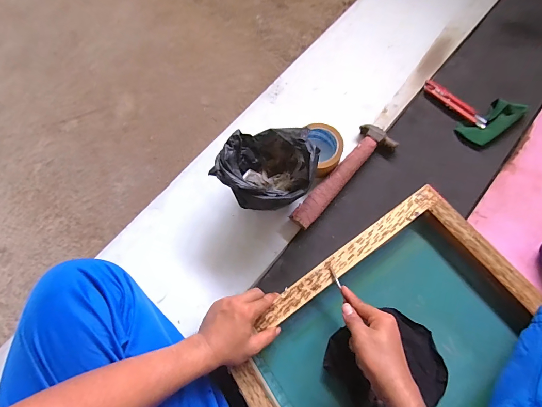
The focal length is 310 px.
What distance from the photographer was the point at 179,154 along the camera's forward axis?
0.698 m

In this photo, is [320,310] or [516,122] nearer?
[320,310]

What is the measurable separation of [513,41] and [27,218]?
1.132 m

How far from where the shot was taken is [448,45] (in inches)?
27.67

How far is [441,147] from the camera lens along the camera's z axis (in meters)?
0.643

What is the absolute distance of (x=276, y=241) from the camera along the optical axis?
60.5 cm

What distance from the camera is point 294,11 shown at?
0.787m

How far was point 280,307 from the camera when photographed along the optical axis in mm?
526

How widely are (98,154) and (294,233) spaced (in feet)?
1.604

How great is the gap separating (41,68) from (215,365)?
85.5 cm

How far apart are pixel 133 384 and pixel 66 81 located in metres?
0.764

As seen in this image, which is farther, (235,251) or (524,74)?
(524,74)

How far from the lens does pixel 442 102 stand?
656 mm

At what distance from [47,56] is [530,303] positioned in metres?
1.176

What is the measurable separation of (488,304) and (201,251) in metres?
0.514

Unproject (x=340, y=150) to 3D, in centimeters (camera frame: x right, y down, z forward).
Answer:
(13.3, -10.2, 60.4)

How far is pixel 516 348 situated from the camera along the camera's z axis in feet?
1.547

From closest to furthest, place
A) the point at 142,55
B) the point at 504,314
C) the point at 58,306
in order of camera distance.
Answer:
the point at 58,306
the point at 504,314
the point at 142,55

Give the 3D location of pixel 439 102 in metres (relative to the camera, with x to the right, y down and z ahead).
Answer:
(0.353, -0.212, 0.660)

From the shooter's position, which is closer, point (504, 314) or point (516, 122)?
point (504, 314)

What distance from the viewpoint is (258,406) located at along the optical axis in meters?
0.479

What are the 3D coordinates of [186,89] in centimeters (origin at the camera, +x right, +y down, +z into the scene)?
(-20.7, -27.8, 75.2)

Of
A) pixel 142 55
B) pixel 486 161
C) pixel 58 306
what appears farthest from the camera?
pixel 142 55
